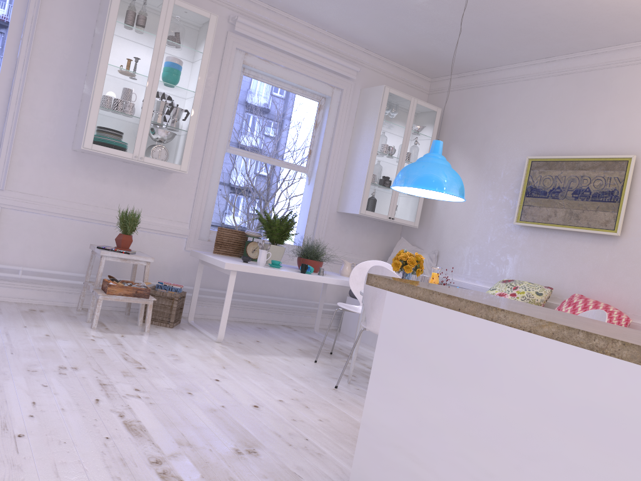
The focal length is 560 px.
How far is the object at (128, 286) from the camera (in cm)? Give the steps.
Endpoints: (102, 283), (150, 293)
Real span ≈ 36.2 cm
Span in pixels = √((150 − 102)² + (293 − 283)²) = 49 px
Depth = focal length × real span / span in pixels = 560 × 36.2 / 49 = 413.7 cm
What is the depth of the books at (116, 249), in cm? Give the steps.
Endpoints: (97, 246), (135, 253)
Real span ≈ 29.8 cm
Span in pixels = √((135 − 97)² + (253 − 246)²) = 39 px
Depth = focal length × real span / span in pixels = 560 × 29.8 / 39 = 427.9 cm
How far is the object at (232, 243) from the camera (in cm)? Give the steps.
Endpoints: (215, 239), (245, 245)
Real span ≈ 26.8 cm
Span in pixels = √((245 − 215)² + (245 − 239)²) = 31 px
Depth = focal length × real span / span in pixels = 560 × 26.8 / 31 = 484.1 cm
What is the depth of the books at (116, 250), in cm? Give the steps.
Endpoints: (96, 246), (135, 253)
Real span ≈ 30.0 cm
Span in pixels = √((135 − 96)² + (253 − 246)²) = 40 px
Depth = focal length × real span / span in pixels = 560 × 30.0 / 40 = 420.0 cm
